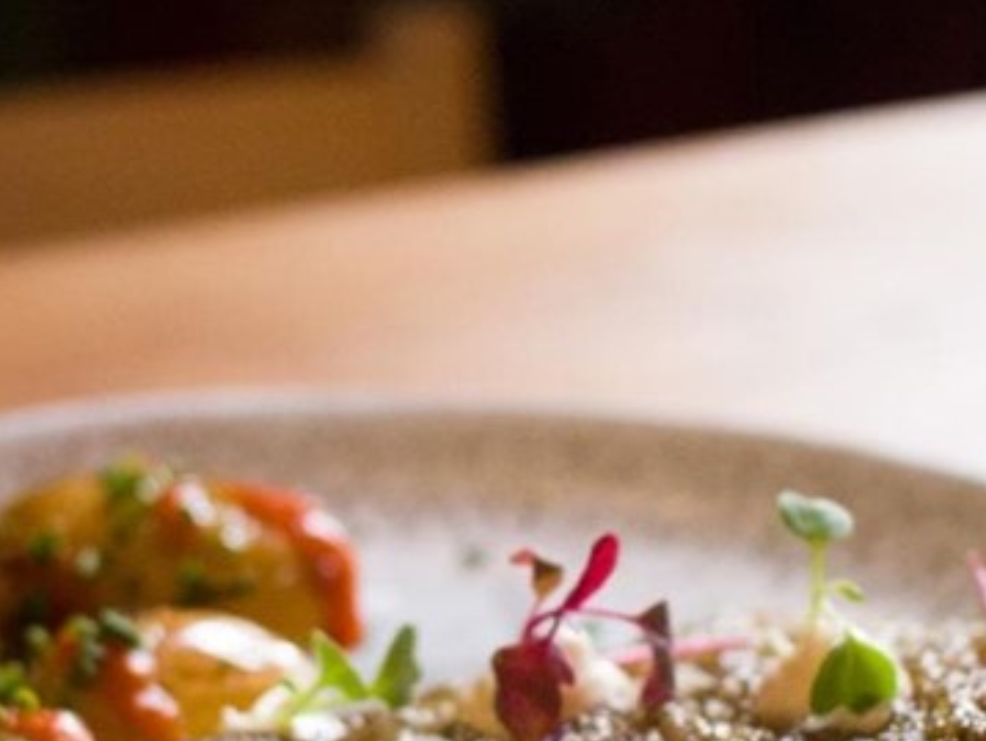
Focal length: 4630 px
> I need to know which of the small potato at (169, 552) and the green microgreen sprout at (849, 651) is farther from the camera. Tell me briefly.
The small potato is more distant.
> From the green microgreen sprout at (849, 651), how far is the small potato at (169, 552)? Roughly is fine. Tell me briefly.
I get 0.13 m.
